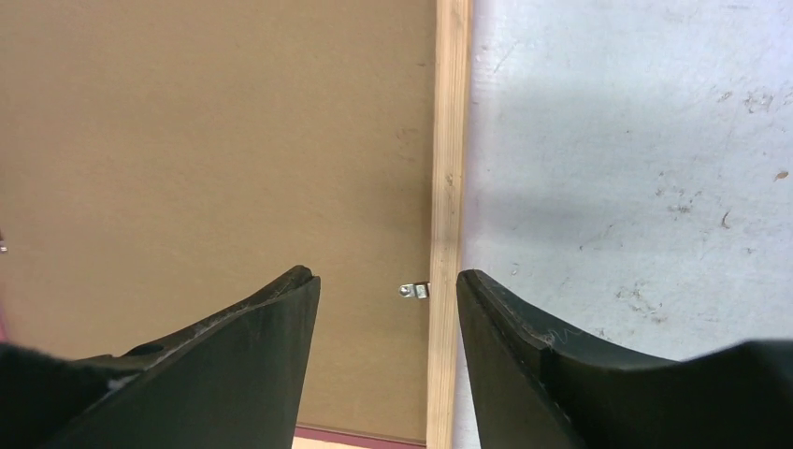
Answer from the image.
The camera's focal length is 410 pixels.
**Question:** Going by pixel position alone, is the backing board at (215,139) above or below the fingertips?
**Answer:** above

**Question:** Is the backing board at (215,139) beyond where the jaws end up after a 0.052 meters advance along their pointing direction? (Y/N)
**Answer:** Y

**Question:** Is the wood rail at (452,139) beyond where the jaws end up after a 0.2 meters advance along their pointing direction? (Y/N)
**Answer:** N

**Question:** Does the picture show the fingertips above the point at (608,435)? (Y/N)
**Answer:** Y

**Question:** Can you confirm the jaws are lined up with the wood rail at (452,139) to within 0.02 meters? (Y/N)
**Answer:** N

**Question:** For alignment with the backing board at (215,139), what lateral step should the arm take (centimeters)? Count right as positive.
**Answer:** -9.8

